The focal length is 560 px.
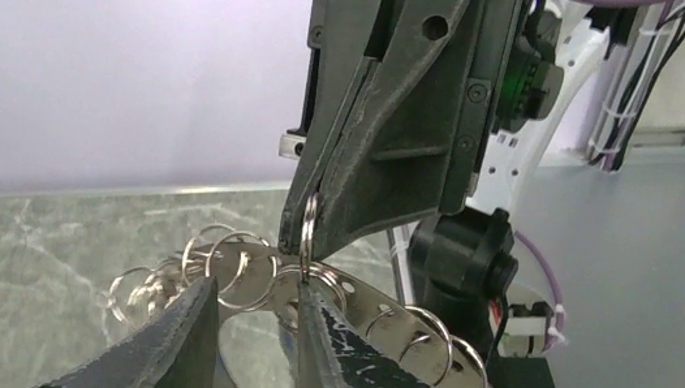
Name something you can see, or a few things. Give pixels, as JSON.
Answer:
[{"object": "keyring band", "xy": [408, 343]}]

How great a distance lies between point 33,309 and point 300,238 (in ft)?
1.870

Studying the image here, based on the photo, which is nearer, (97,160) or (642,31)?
(642,31)

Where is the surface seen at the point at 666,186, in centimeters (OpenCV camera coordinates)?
(40.8, -0.8, 76.1)

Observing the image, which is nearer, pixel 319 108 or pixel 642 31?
pixel 319 108

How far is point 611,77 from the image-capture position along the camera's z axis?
74.4 centimetres

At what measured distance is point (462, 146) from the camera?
20.8 cm

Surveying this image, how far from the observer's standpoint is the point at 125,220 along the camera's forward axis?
2.312 ft

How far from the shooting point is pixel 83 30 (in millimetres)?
660

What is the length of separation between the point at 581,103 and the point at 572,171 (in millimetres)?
89

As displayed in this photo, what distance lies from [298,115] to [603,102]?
391 millimetres

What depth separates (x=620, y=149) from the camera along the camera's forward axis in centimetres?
77.9

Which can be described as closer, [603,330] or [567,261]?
[603,330]

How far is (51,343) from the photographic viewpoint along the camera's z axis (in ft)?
1.825

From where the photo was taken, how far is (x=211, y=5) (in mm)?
658

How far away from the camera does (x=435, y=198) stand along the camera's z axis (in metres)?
0.207

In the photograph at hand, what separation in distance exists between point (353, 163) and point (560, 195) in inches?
25.72

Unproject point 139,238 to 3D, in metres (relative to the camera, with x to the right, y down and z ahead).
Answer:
(-0.254, 0.056, 0.679)
